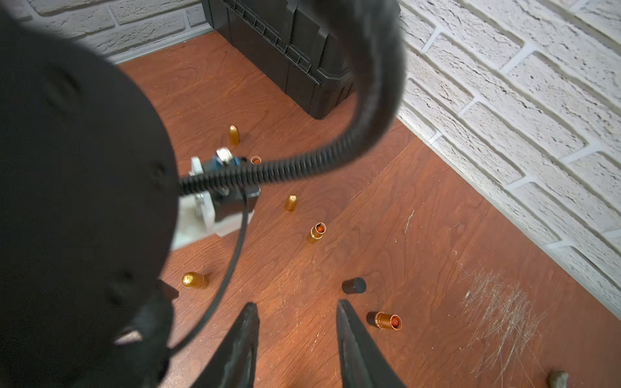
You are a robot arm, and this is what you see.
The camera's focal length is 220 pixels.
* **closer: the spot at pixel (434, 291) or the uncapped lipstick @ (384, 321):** the uncapped lipstick @ (384, 321)
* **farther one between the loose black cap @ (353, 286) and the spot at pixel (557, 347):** the spot at pixel (557, 347)
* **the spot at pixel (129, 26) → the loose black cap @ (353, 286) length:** 660 millimetres
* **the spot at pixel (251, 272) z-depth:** 330 millimetres
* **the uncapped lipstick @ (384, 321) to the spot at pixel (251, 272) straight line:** 196 millimetres
